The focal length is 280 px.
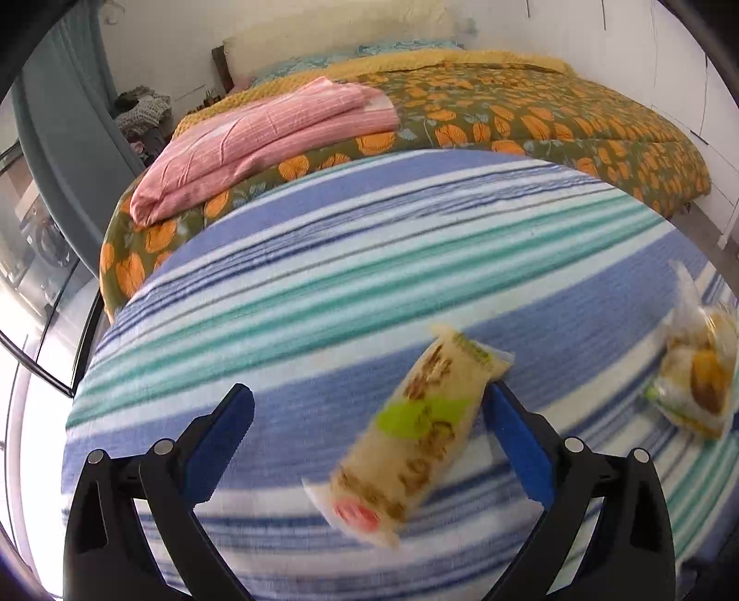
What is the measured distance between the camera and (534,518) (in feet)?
0.245

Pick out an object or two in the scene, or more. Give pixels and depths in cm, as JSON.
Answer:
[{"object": "striped blanket", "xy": [322, 286], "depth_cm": 16.6}, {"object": "folded pink cloth", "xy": [263, 138], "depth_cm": 25.5}, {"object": "long beige snack wrapper", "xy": [416, 439], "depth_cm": 8.9}]

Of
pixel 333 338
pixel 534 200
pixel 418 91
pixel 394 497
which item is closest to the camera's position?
pixel 394 497

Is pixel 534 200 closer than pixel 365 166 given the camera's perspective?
Yes

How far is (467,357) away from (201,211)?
1.034 feet

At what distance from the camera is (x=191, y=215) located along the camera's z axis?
0.269 meters

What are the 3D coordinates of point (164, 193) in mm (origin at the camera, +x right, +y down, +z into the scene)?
(-241, -138, 248)

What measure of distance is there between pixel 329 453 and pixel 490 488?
69 millimetres

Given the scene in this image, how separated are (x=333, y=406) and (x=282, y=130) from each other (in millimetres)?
287

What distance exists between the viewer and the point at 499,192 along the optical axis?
201mm

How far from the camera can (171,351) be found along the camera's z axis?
156 mm

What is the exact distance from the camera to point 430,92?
1.294 ft

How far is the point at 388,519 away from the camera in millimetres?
77

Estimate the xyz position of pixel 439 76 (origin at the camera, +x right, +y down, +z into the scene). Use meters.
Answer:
(0.180, -0.591, 0.521)

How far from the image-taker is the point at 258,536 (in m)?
0.087

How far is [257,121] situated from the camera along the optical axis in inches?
9.78

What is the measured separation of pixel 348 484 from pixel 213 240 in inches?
9.15

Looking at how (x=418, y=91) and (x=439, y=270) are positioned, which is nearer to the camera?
(x=439, y=270)
